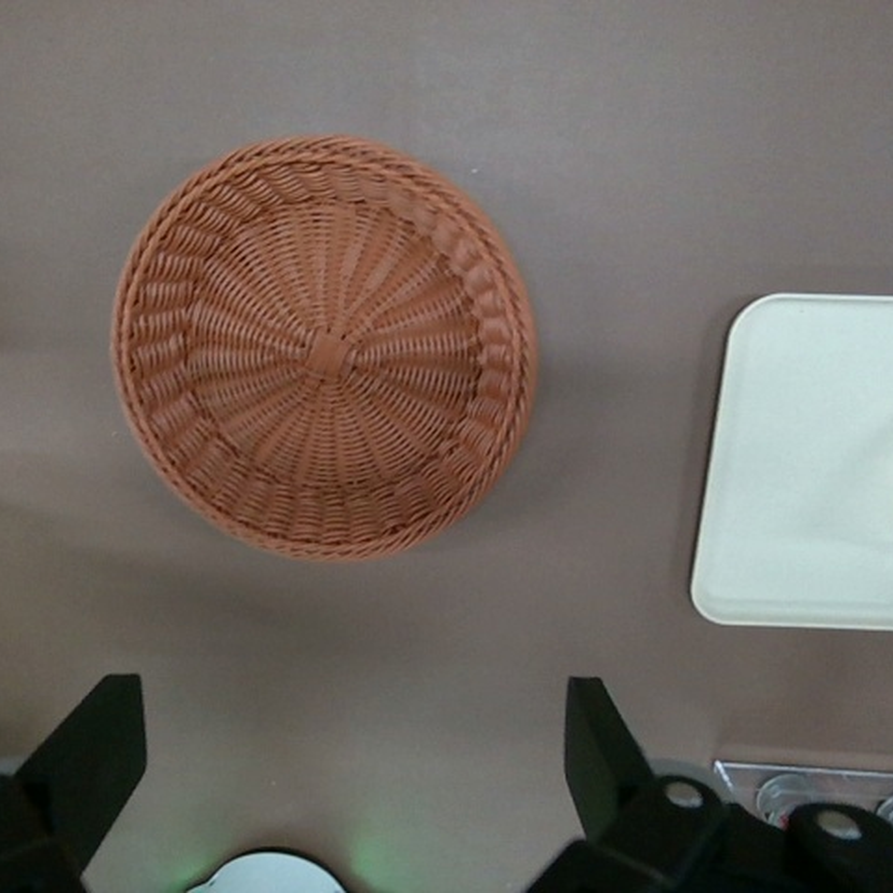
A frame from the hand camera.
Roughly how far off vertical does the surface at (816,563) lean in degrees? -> 90
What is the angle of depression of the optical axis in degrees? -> 73
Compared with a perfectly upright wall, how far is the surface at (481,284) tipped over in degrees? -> 25
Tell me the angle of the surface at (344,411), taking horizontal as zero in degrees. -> 1
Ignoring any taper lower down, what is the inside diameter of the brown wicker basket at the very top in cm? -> 27.3
